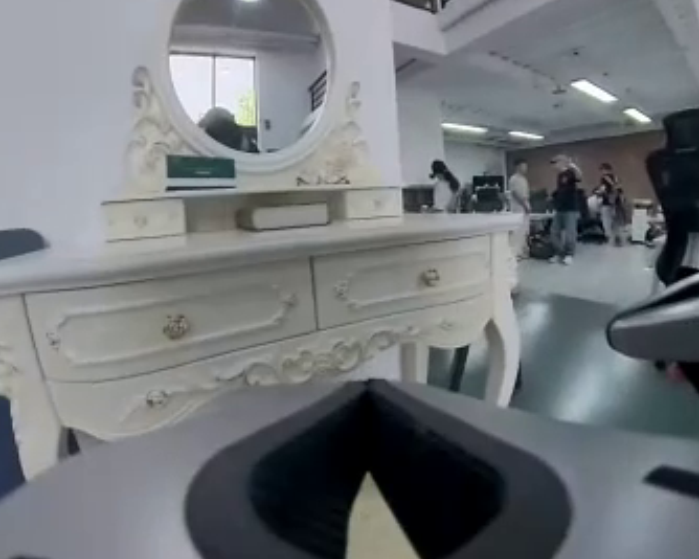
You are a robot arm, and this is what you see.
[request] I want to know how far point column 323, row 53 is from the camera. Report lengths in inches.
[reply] 23 in
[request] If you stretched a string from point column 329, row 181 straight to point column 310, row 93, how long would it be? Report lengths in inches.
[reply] 8 in
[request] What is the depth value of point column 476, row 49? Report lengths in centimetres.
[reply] 187 cm
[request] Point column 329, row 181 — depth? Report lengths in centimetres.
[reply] 61 cm
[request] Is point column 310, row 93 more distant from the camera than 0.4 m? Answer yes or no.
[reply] Yes
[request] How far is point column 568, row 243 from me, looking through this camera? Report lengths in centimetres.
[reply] 305 cm
